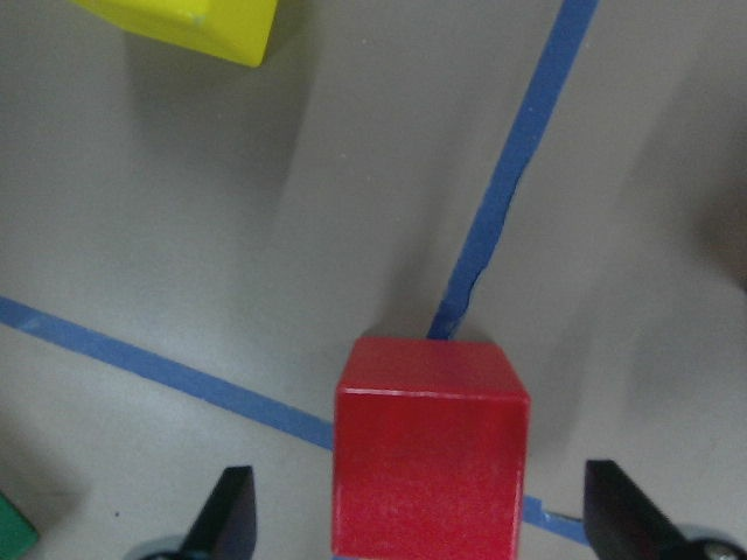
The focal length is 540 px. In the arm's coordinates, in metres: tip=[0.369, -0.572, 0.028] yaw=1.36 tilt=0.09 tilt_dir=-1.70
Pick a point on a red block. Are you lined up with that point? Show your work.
Red block: at (432, 417)
Where the gripper would land: (417, 478)
Offset right in the picture ≈ 0.004 m
Offset up in the picture ≈ 0.028 m
Picture right, in the arm's axes = (cos(yaw), sin(yaw)) = (cos(1.36), sin(1.36)) = (0.209, 0.978)
Picture up, in the arm's axes = (-sin(yaw), cos(yaw)) = (-0.978, 0.209)
Move = offset right × picture right + offset up × picture up = 0.004 × (0.209, 0.978) + 0.028 × (-0.978, 0.209) = (-0.027, 0.010) m
Target = tip + move = (0.369, -0.572) + (-0.027, 0.010) = (0.342, -0.562) m
Length of the move = √((-0.027)² + 0.010²) = 0.029 m
Lined up (within 0.02 m)? 0.029 ≥ 0.02, so no
